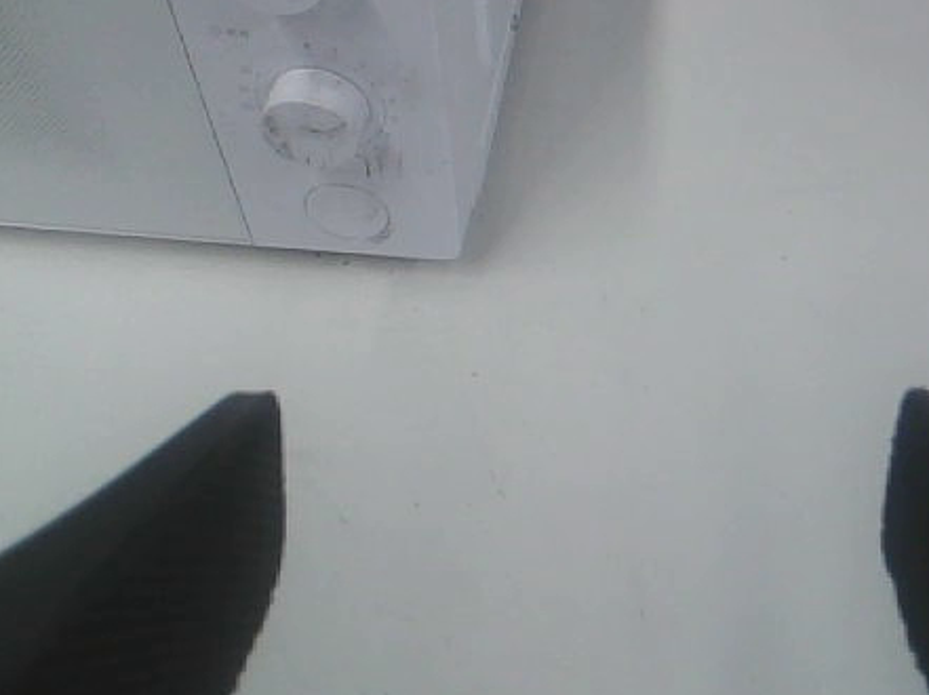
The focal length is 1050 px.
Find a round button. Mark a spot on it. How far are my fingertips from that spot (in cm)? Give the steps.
Where the fingertips would meet: pixel (591, 467), depth: about 12.0 cm
Round button: pixel (352, 213), depth: about 44.4 cm
Forward = object depth - fingertip depth = 44.4 - 12.0 = 32.4 cm
Right of the fingertips: about -10.0 cm
Down from the fingertips: about -2.3 cm
Distance = sqrt(forward^2 + right^2 + down^2) = sqrt(32.4^2 + (-10.0)^2 + (-2.3)^2) = 34.0 cm
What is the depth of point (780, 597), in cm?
38.6
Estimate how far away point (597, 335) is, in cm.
45.9
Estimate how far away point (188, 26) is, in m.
0.373
